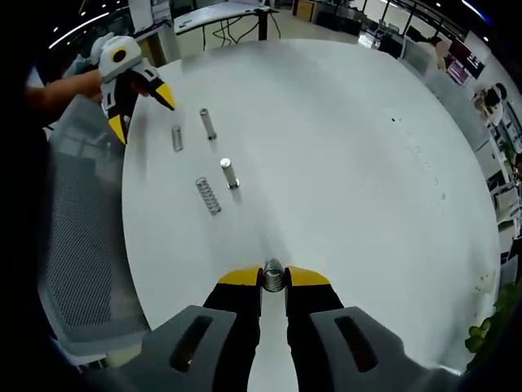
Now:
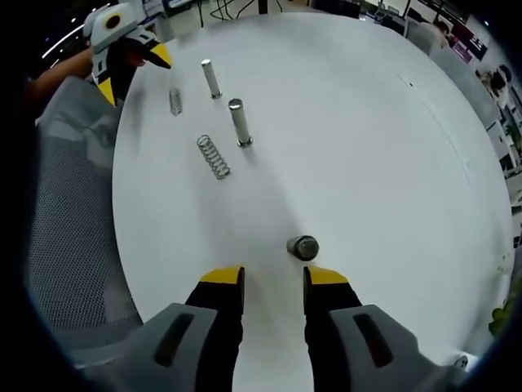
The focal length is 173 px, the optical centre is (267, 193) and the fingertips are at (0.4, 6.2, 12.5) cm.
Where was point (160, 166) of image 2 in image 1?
[164, 196]
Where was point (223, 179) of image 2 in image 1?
[215, 214]
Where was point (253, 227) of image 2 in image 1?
[237, 251]
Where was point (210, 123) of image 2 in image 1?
[206, 164]
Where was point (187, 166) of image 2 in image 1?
[187, 200]
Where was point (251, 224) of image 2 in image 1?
[236, 250]
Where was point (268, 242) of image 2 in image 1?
[250, 263]
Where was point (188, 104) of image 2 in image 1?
[188, 142]
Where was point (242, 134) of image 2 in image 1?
[231, 181]
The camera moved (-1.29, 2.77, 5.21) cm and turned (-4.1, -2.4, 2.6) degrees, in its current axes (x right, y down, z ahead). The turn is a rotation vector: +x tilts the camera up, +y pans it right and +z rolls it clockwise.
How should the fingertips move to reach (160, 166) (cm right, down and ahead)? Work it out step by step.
Match in image 1: (164, 196)
Lens distortion: too large to triangulate
Depth by eye ≈ 17.3 cm
Right of the camera ≈ -12.6 cm
Down from the camera ≈ -3.2 cm
From the fingertips = (right, down, depth) - fingertips = (-12.6, -3.2, 17.3) - (0.4, 6.2, 12.5) = (-13.0, -9.4, 4.8) cm
Would closing now pinch that exact spot? no
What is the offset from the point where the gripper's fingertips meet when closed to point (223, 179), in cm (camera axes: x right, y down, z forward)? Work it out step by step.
Match in image 1: (215, 214)
Lens distortion: too large to triangulate
Depth by eye ≈ 16.4 cm
Right of the camera = (x - centre x) · depth / focal length = (223 - 267) · 16.4 / 173 = -4.2 cm
Down from the camera = (y - centre y) · depth / focal length = (179 - 193) · 16.4 / 173 = -1.3 cm
From the fingertips = (right, down, depth) - fingertips = (-4.2, -1.3, 16.4) - (0.4, 6.2, 12.5) = (-4.6, -7.5, 3.9) cm
Would closing now pinch that exact spot? no
